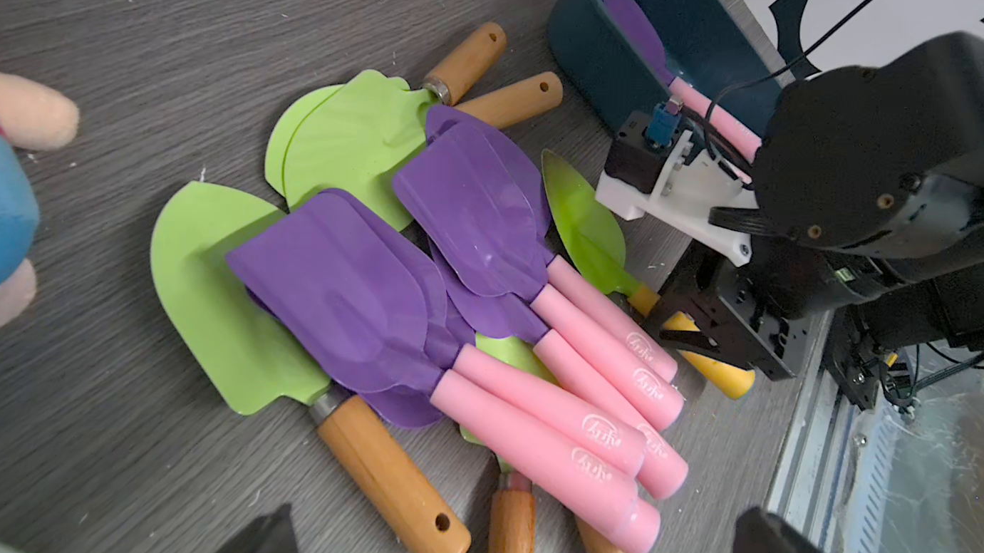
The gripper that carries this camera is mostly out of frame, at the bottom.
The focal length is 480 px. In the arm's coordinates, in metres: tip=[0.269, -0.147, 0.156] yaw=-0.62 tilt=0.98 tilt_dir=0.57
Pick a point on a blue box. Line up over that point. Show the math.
Blue box: pixel (581, 55)
Where the gripper would land: (346, 518)
Error right in the picture: about 0.125 m
Error up in the picture: about 0.288 m
Picture right, in the arm's axes = (cos(yaw), sin(yaw)) = (cos(-0.62), sin(-0.62)) = (0.814, -0.581)
Picture up, in the arm's axes = (-sin(yaw), cos(yaw)) = (0.581, 0.814)
Move = error right * picture right + error up * picture up = 0.125 * (0.814, -0.581) + 0.288 * (0.581, 0.814) = (0.269, 0.162) m
New position = tip + move = (0.269, -0.147) + (0.269, 0.162) = (0.538, 0.015) m
Length of the move = sqrt(0.269^2 + 0.162^2) = 0.314 m
Already lined up (within 0.02 m)? 0.314 >= 0.02, so no
